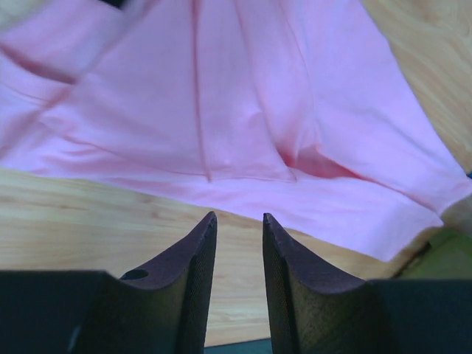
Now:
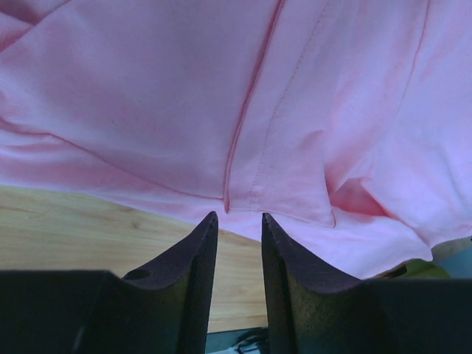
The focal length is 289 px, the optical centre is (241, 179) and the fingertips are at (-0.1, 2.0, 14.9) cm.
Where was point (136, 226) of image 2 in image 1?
[156, 216]
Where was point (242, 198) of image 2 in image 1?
[217, 170]
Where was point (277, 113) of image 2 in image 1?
[223, 102]
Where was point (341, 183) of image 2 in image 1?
[296, 151]
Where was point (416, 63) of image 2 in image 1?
[301, 52]
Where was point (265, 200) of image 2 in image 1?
[235, 169]
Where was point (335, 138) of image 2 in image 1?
[275, 117]
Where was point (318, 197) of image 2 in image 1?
[272, 159]
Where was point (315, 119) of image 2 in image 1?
[251, 102]
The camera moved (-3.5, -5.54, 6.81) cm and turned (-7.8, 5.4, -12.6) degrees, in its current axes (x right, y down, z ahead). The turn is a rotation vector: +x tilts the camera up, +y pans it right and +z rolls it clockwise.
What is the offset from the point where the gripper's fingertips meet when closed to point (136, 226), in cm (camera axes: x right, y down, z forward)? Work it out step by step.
In image 1: (156, 216)
Lens distortion: small
Without the rotation = (156, 216) rotated by (7.8, -5.4, 12.6) degrees = (124, 154)
Parallax in y = 154 - 226 = -72 px
Pixels from centre = 154 - 179 = -25 px
Depth = (focal length × move down - pixels from centre × move ahead) / parallax = (289 × (-5.54) - (-25) × 6.81) / (-72) = (-1601.06 - (-170.25)) / (-72) = -1430.81 / (-72) = 19.9 cm
Right of the camera = (x - centre x) × depth / focal length = (136 - 241) × 19.9 / 289 = -7.2 cm
Down from the camera = (y - centre y) × depth / focal length = (226 - 179) × 19.9 / 289 = 3.2 cm
From the fingertips = (right, down, depth) - fingertips = (-7.2, 3.2, 19.9) - (-0.1, 2.0, 14.9) = (-7.1, 1.2, 5.0) cm
Between the fingers? no
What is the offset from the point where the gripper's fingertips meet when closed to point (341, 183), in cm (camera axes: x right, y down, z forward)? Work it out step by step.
In image 1: (296, 151)
Lens distortion: small
Without the rotation = (296, 151) rotated by (7.8, -5.4, 12.6) degrees = (278, 121)
Parallax in x = 278 - 341 = -63 px
Pixels from centre = 278 - 241 = 37 px
Depth = (focal length × move right - pixels from centre × move ahead) / parallax = (289 × (-3.5) - 37 × 6.81) / (-63) = (-1011.5 - 251.97) / (-63) = -1263.47 / (-63) = 20.1 cm
Right of the camera = (x - centre x) × depth / focal length = (341 - 241) × 20.1 / 289 = 7.0 cm
Down from the camera = (y - centre y) × depth / focal length = (183 - 179) × 20.1 / 289 = 0.3 cm
From the fingertips = (right, down, depth) - fingertips = (7.0, 0.3, 20.1) - (-0.1, 2.0, 14.9) = (7.1, -1.7, 5.2) cm
Between the fingers? no
